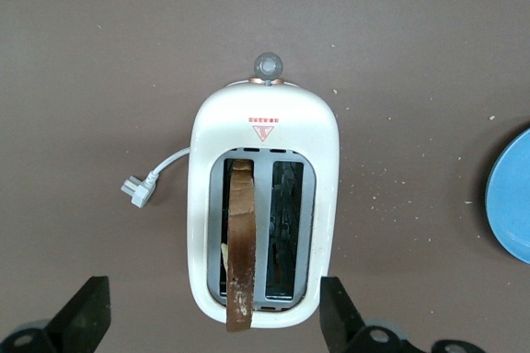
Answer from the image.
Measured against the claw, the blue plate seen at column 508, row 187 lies right.
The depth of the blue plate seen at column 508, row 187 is 44.1 cm.
